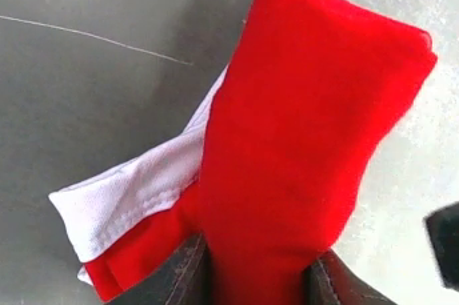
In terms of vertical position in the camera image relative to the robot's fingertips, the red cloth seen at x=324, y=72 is further up.
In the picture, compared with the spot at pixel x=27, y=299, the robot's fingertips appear higher.
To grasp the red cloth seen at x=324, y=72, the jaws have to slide right.
